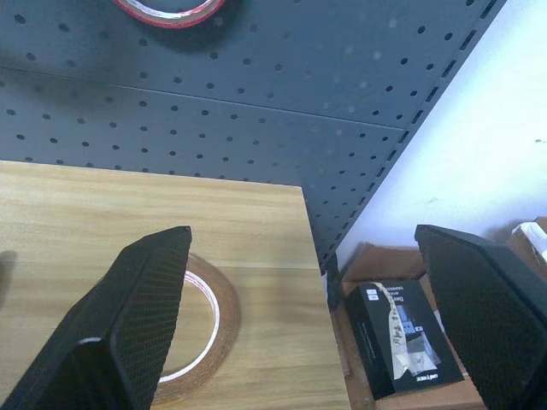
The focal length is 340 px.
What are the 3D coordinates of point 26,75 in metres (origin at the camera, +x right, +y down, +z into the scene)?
(-0.174, -0.093, 0.238)

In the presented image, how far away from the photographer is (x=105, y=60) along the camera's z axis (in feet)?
0.76

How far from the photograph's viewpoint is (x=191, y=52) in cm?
23.3

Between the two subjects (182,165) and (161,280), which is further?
(182,165)

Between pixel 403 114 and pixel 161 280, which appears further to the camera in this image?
pixel 403 114

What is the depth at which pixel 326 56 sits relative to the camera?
244 millimetres

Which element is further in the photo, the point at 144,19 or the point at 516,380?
the point at 144,19

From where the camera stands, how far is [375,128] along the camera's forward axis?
306 millimetres

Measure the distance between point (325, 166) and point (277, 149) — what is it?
5.6 centimetres

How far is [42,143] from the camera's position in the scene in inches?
11.19

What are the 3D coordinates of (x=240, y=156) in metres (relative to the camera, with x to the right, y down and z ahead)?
(-0.027, -0.045, 0.315)

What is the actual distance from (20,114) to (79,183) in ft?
0.22

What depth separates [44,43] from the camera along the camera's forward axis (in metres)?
0.22

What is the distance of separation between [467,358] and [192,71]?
237 mm

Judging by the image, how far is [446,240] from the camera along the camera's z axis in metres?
0.09

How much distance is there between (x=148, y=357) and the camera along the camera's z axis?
0.227 feet

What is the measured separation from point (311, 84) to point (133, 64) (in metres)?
0.13
